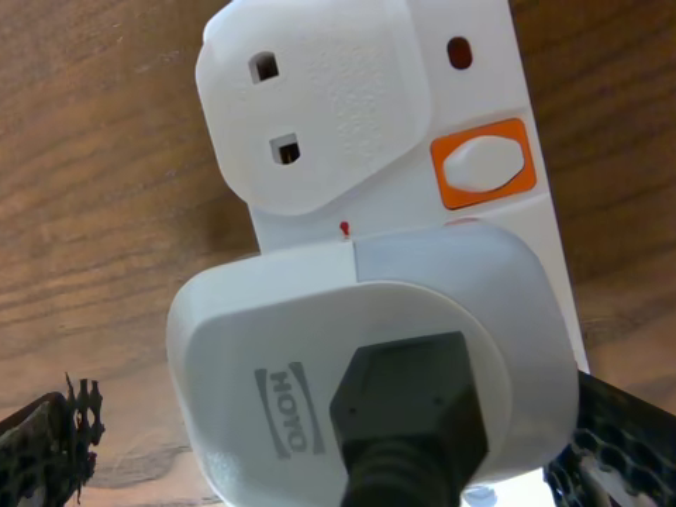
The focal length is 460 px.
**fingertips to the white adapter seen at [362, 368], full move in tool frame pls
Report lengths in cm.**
1.1 cm right / 3.0 cm up / 2.1 cm back

